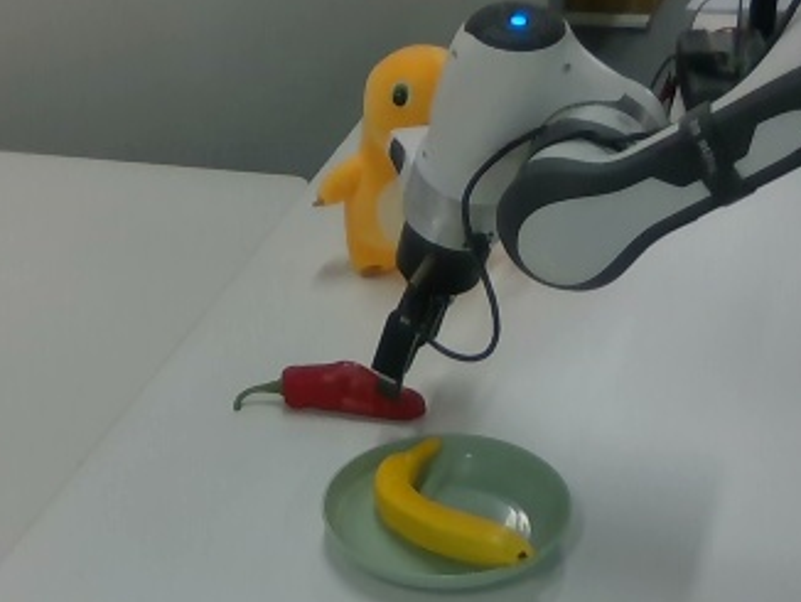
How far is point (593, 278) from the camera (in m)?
1.056
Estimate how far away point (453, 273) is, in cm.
120.8
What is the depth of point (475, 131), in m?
1.094
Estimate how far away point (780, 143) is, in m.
0.961
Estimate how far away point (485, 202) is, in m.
1.144
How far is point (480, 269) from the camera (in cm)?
122.2
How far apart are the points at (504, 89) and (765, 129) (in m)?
0.194
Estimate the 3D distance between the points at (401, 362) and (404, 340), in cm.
2.2
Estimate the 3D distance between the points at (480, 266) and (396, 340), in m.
0.090
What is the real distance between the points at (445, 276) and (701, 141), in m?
0.281
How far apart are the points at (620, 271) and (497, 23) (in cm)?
19.8
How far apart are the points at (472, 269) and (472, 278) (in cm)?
1.4
